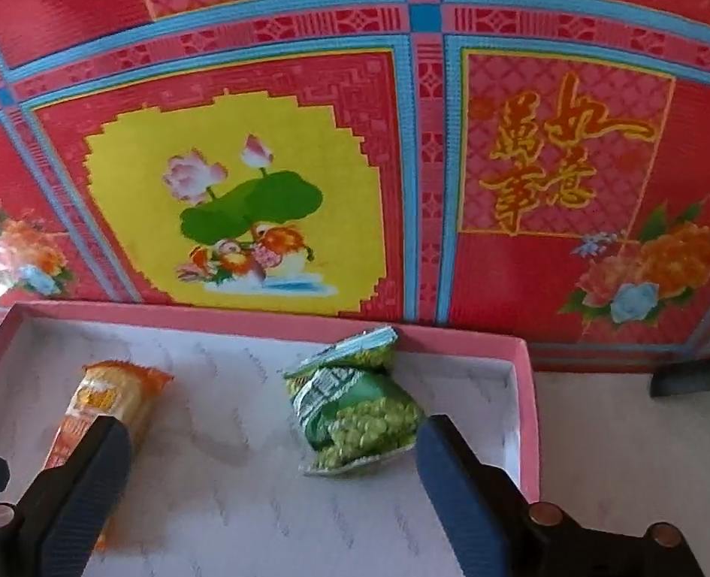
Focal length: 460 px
From the camera, how far is the point at (234, 368) (centimeters)? Format: JSON Answer: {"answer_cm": 21.7}
Distance of the point at (573, 541) relative to the point at (587, 44) (centimeters)? Format: JSON Answer: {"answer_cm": 11.4}
Is the point at (573, 541) less than 17 cm away from where the picture was taken? Format: JSON Answer: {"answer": true}
How far away does the point at (587, 44) sit from the point where this was shot (centimeters)? Format: JSON Answer: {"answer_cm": 9.9}
